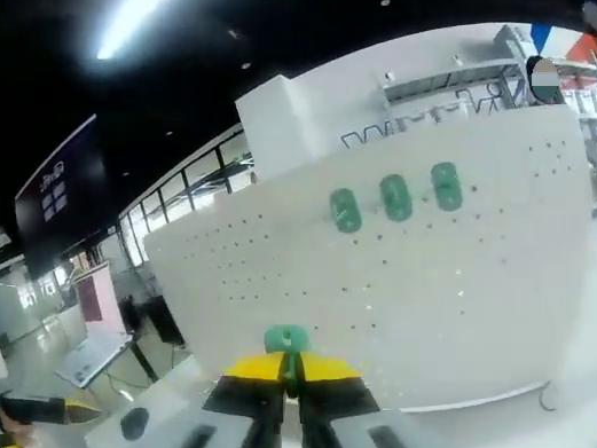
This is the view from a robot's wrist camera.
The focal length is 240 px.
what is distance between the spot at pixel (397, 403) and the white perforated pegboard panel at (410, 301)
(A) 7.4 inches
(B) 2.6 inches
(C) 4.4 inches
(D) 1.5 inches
(A)
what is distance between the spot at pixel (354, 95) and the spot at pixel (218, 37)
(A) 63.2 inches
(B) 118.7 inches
(A)
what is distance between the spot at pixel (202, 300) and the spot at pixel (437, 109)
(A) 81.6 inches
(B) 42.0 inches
(A)
